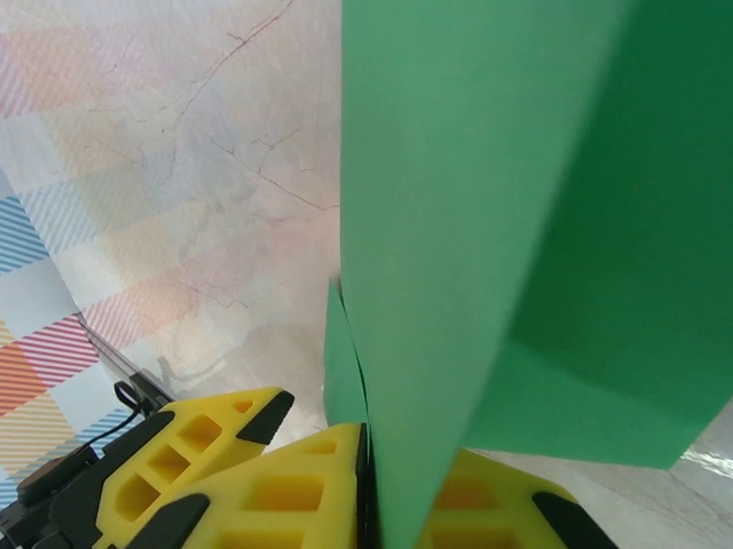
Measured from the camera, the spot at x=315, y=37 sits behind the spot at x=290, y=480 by 0.038 m.
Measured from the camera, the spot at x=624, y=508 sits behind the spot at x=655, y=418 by 0.023 m.
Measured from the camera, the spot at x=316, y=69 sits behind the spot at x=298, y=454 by 0.036 m.
